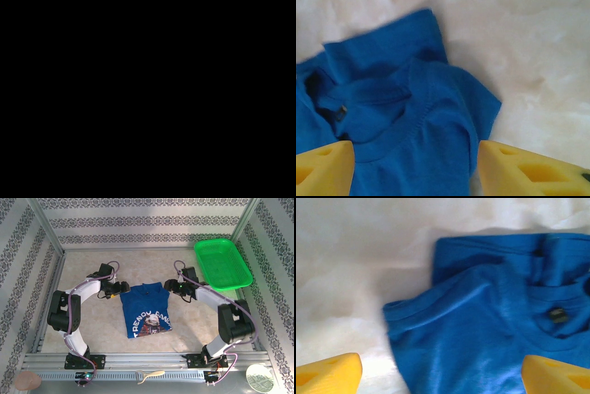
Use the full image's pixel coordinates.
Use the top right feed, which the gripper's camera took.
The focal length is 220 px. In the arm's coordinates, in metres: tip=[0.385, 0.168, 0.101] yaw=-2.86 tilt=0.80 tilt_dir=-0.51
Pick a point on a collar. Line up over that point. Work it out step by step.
Collar: at (403, 122)
Where the gripper would land: (470, 129)
Gap right in the image ≈ -0.051 m
Gap up in the image ≈ 0.001 m
Image right, in the arm's axes = (cos(yaw), sin(yaw)) = (cos(-2.86), sin(-2.86)) = (-0.961, -0.278)
Image up, in the arm's axes = (-sin(yaw), cos(yaw)) = (0.278, -0.961)
Move = gap right × image right + gap up × image up = -0.051 × (-0.961, -0.278) + 0.001 × (0.278, -0.961) = (0.049, 0.013) m
Target = tip + move = (0.385, 0.168) + (0.049, 0.013) = (0.434, 0.181) m
Distance to move = √(0.049² + 0.013²) = 0.051 m
Lined up already (within 0.02 m)? 0.051 ≥ 0.02, so no
